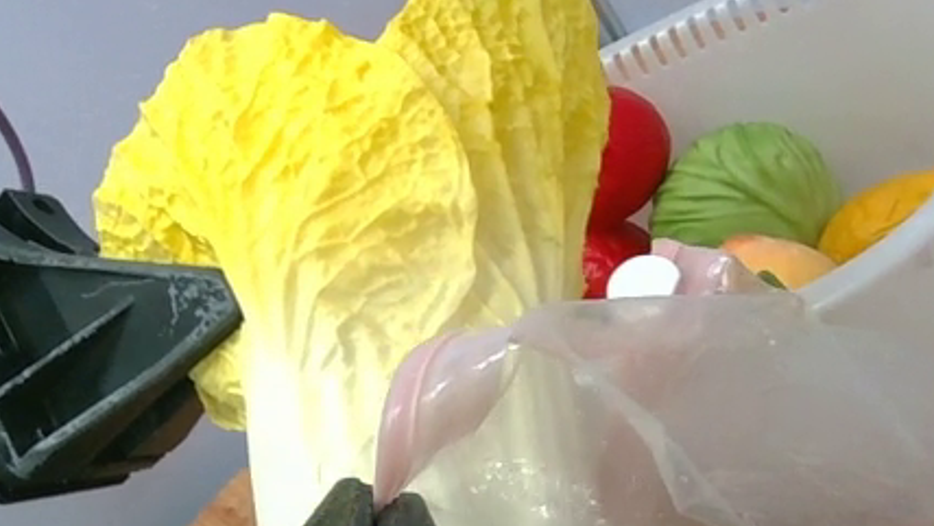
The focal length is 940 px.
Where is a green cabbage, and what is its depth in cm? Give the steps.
Pixel: (749, 184)
Endpoints: (662, 184), (836, 184)
Apparent size = 836 − 662 = 174 px
Actual size ≈ 9.1 cm
Depth = focal length × actual size ÷ apparent size = 940 × 9.1 ÷ 174 = 49.2 cm
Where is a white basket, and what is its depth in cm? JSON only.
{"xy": [852, 49], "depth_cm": 48.3}
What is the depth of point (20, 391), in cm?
25.8
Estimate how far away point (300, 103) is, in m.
0.222
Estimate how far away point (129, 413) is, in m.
0.256
